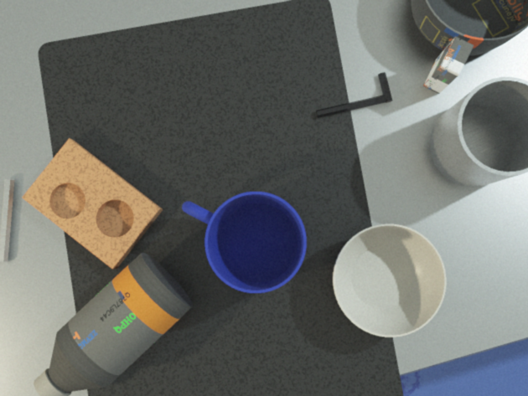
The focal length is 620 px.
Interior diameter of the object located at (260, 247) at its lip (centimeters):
7.6
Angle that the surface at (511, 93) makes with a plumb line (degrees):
0
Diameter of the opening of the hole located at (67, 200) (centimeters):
3.2
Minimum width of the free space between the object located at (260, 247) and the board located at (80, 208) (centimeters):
3.1
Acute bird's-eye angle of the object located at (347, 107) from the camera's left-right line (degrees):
13
